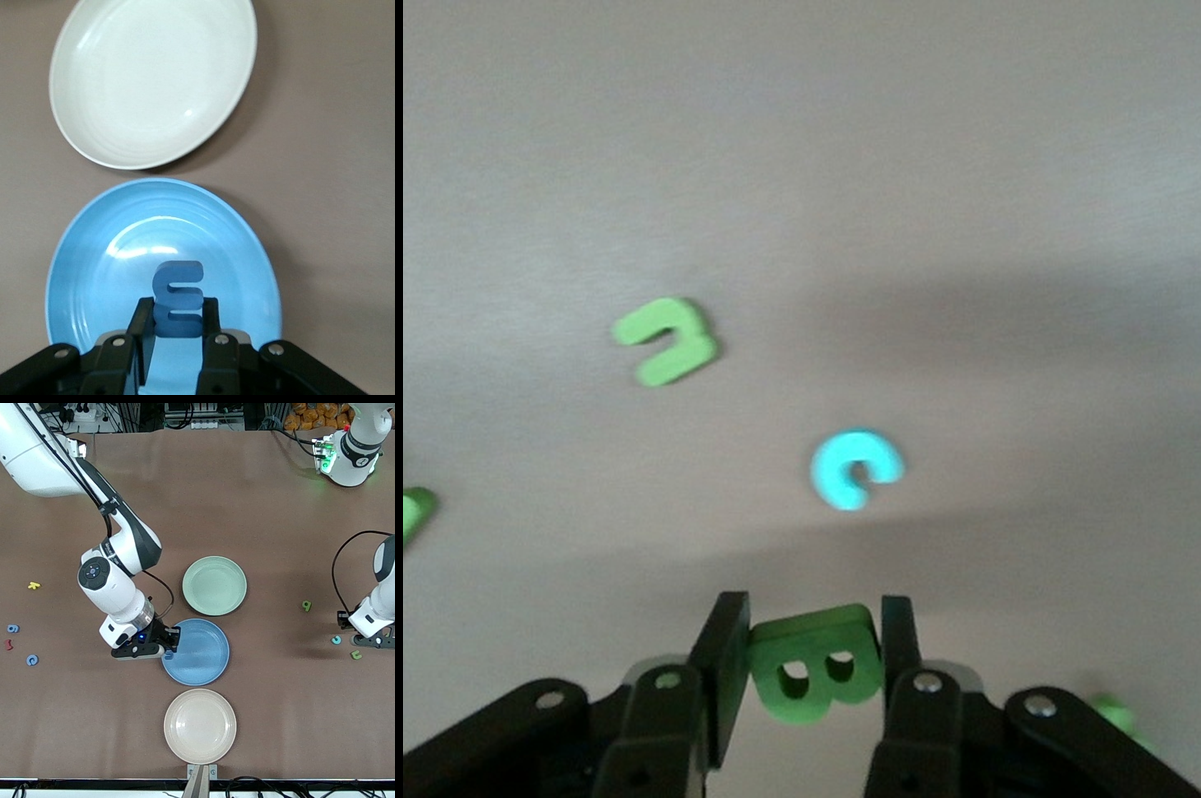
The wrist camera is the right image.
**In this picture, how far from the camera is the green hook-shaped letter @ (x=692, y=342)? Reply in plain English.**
The distance from the camera to the green hook-shaped letter @ (x=692, y=342) is 0.20 metres.

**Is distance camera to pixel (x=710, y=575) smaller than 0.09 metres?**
nope

